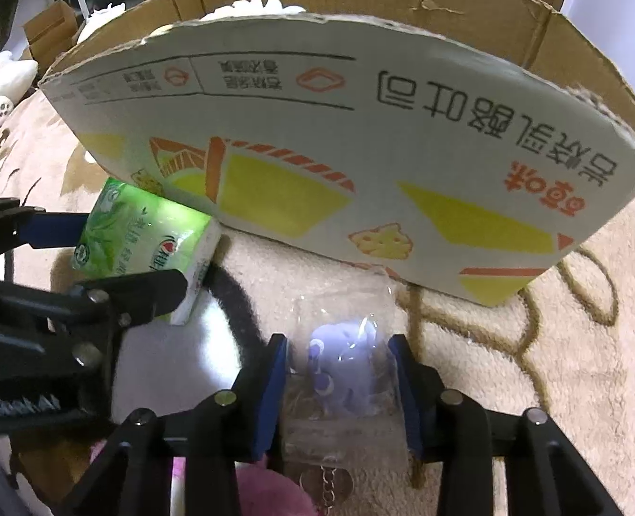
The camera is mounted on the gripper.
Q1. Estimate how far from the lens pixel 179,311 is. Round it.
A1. Somewhere near 0.12 meters.

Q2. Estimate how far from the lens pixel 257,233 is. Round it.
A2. Somewhere near 0.14 meters.

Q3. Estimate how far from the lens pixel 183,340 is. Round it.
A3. Somewhere near 0.13 meters.

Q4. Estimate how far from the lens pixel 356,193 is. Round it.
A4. Somewhere near 0.09 meters.

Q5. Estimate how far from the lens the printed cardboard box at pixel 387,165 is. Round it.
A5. Somewhere near 0.07 meters.

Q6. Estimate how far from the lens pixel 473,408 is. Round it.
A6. Somewhere near 0.06 meters.

